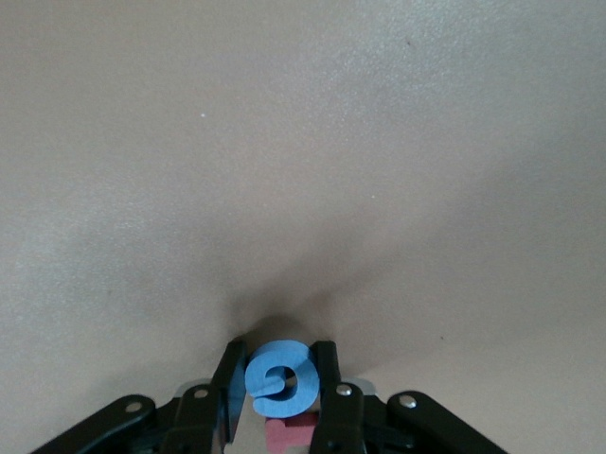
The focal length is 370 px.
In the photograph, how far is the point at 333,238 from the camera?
5.83 inches

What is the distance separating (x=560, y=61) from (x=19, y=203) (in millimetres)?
218

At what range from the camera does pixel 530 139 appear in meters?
0.142

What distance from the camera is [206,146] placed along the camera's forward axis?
142 millimetres

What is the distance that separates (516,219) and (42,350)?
0.207 metres

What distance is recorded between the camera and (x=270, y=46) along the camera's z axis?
0.137 m

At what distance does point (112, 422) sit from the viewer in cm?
10.1

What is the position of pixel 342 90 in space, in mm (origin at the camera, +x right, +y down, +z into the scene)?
(14, -53, 139)

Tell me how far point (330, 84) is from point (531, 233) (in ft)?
0.328

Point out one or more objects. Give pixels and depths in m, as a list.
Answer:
- blue letter (281, 378): 0.147 m

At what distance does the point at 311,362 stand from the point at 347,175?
7.5cm

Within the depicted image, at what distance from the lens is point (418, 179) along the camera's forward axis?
14.4 cm

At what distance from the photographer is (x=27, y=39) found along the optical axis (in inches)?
5.38

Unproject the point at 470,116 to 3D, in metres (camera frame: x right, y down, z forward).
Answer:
(0.064, -0.043, 0.140)

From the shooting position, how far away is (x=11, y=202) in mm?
146
